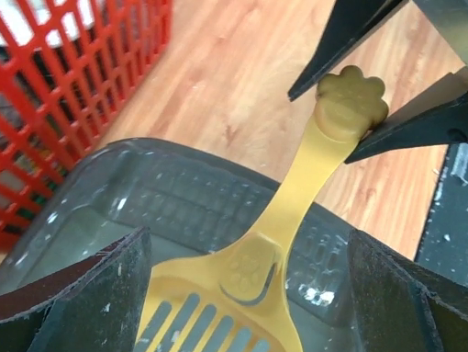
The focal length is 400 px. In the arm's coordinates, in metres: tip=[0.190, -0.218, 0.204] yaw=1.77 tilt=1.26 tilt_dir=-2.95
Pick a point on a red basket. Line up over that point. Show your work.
Red basket: at (8, 54)
Where the gripper would land: (243, 259)
Offset right in the image ≈ -0.122 m
Offset up in the image ≈ 0.098 m
Image right, in the arm's axes = (cos(yaw), sin(yaw)) = (cos(1.77), sin(1.77)) = (-0.198, 0.980)
Image up, in the arm's axes = (-sin(yaw), cos(yaw)) = (-0.980, -0.198)
Move = offset right * image right + offset up * image up = -0.122 * (-0.198, 0.980) + 0.098 * (-0.980, -0.198) = (-0.072, -0.139) m
New position = tip + move = (0.190, -0.218) + (-0.072, -0.139) = (0.118, -0.357) m
Distance to move = sqrt((-0.072)^2 + (-0.139)^2) = 0.157 m
Lined up already (within 0.02 m)? 0.157 >= 0.02, so no
